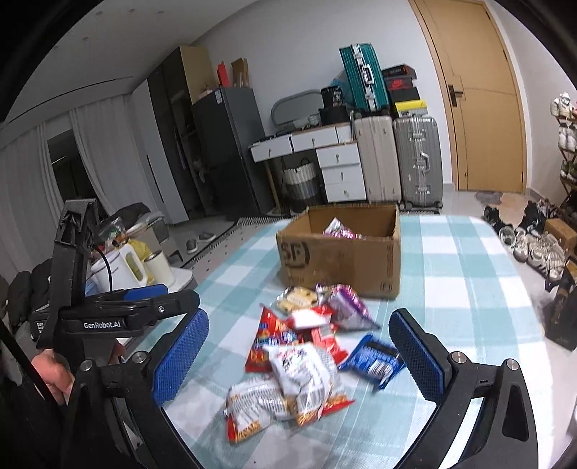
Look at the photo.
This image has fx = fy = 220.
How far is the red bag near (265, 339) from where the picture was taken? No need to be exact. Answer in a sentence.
From where the picture was taken, the red bag near (265, 339) is about 10 inches away.
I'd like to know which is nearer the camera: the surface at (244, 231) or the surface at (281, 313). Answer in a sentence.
Out of the surface at (244, 231) and the surface at (281, 313), closest to the camera is the surface at (281, 313).
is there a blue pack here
yes
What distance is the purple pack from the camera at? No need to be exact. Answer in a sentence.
From where the picture was taken, the purple pack is about 11 inches away.
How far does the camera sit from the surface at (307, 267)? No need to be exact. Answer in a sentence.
Relative to the camera, the surface at (307, 267) sits at a depth of 14 inches.
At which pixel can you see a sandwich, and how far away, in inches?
The camera can't see the sandwich from here.
